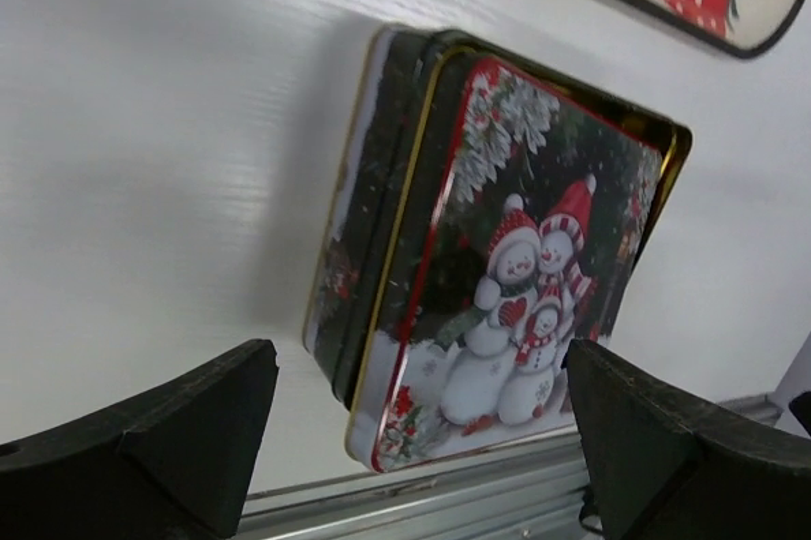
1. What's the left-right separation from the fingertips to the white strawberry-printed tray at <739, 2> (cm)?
Right by 19.3 cm.
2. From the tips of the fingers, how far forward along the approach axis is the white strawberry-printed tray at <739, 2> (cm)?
Approx. 26.5 cm.
